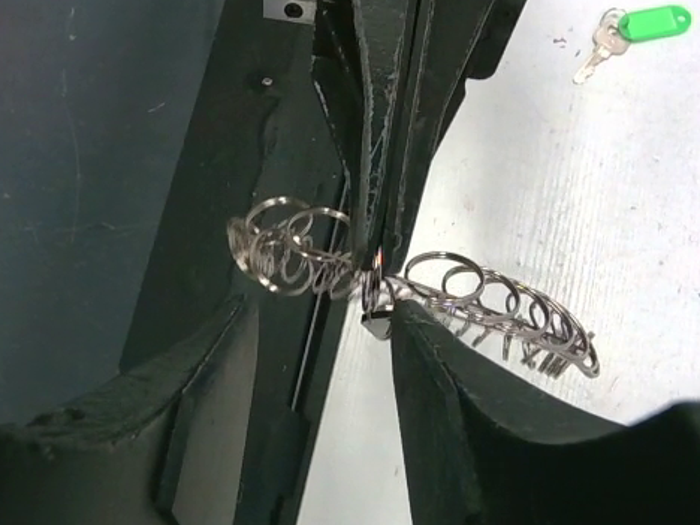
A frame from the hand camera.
What's the distance between the gripper's fingertips and the small key at (x=609, y=42)? Answer: My estimate: 14.5 inches.
lateral offset of the green key at (x=658, y=23) from the gripper fingers? Answer: 9.0 inches right, approximately.
Would the hand remain short of the green key at (x=658, y=23) following a 20 inches forward move along its axis? Write 1 for yes and 0 for no. Answer: 0
